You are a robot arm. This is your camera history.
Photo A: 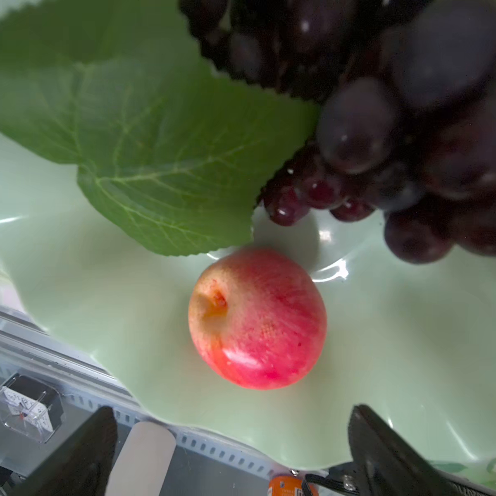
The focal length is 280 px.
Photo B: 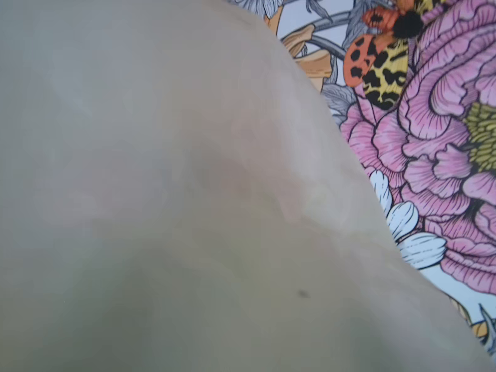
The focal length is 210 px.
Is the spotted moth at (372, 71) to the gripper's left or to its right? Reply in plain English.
Right.

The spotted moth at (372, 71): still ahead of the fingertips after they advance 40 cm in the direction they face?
No

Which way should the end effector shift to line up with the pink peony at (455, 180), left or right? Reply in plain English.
Should be right.

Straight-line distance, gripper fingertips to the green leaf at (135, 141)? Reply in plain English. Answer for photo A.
The gap is 8.6 cm.

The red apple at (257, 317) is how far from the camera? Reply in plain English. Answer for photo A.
10.7 cm, roughly.

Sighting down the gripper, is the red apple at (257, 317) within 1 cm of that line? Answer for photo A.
No

